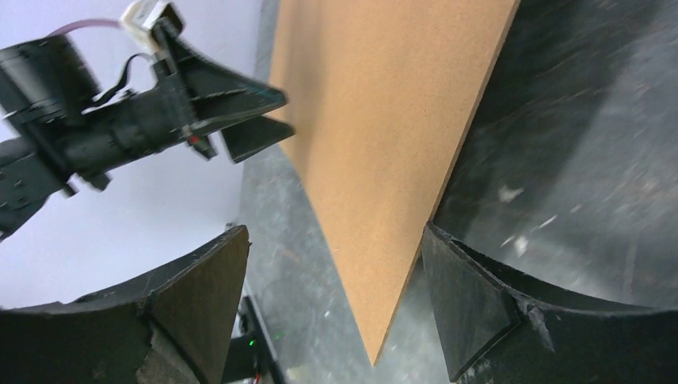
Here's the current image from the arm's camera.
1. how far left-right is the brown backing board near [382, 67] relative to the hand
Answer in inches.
right by 1.2 inches
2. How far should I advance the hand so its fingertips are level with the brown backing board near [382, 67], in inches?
4.5 inches
